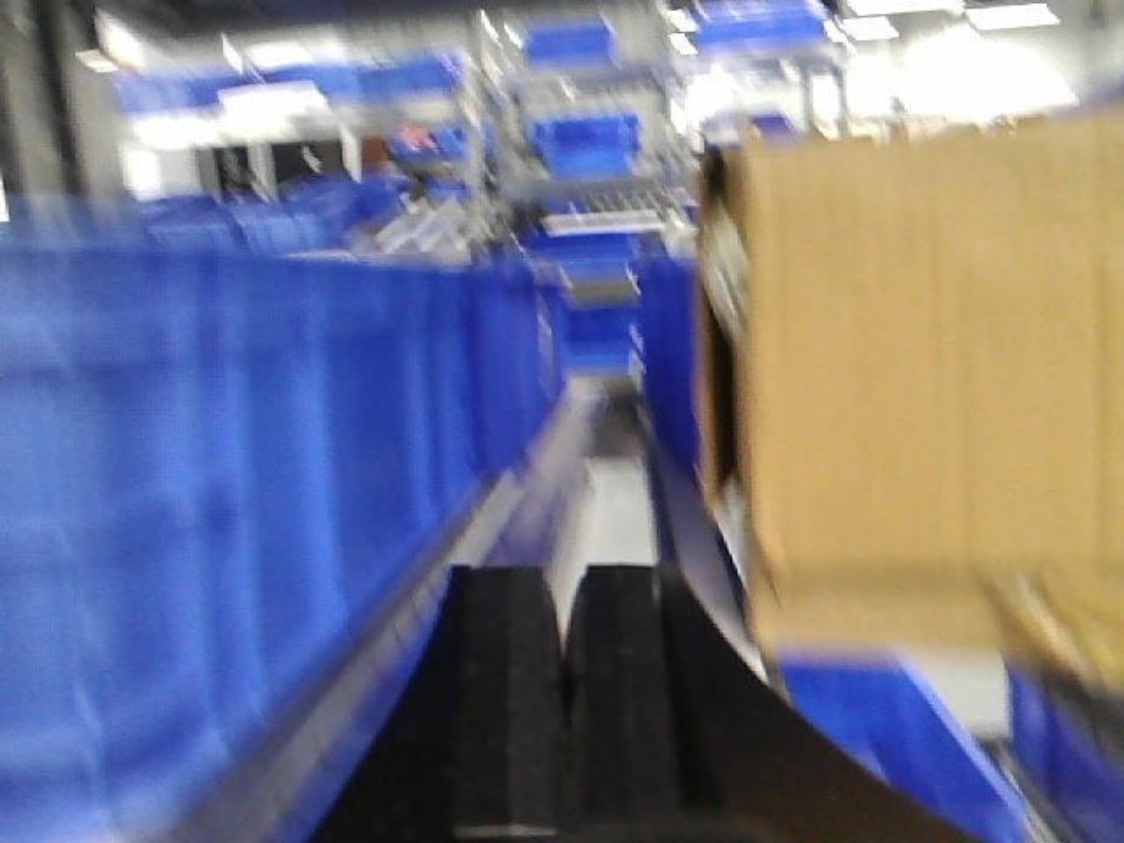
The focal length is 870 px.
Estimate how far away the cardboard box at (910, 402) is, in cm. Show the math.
Real size ≈ 16.8 cm
Edges: (910, 144), (910, 641)
Apparent size = 641 − 144 = 497 px
Depth = focal length × real size / apparent size = 870 × 16.8 / 497 = 29.4 cm
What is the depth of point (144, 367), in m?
0.227
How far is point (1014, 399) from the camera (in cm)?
28.0
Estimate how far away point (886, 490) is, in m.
0.291
